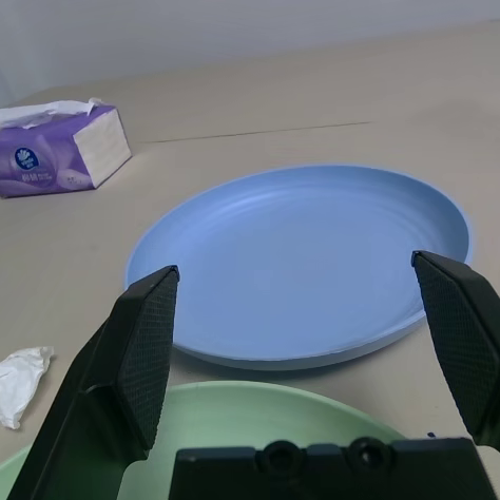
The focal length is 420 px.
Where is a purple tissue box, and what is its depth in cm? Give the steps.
Pixel: (70, 153)
Endpoints: (46, 124), (61, 191)
Size in the image = sqrt((61 - 46)**2 + (191 - 124)**2) = 69 px
Actual size ~ 6.8 cm
Depth = focal length * actual size / size in the image = 420 * 6.8 / 69 = 41.4 cm
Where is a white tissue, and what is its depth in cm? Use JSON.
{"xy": [27, 116], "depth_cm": 43.8}
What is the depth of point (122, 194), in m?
0.404
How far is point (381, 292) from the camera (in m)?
0.212
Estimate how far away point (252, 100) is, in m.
0.653
